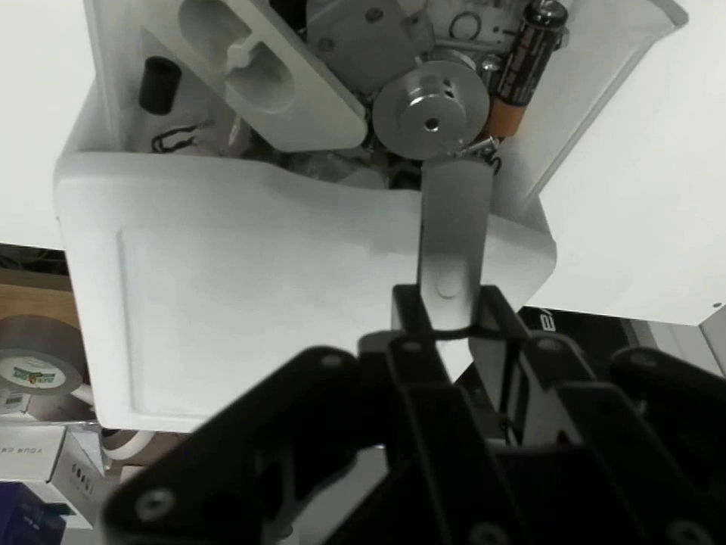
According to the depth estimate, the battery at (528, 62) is 7.4 in from the camera.
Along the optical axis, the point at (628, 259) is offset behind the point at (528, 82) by 11.7 in.
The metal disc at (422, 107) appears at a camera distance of 7.8 in.
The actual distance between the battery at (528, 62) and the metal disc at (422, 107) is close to 1.5 in.
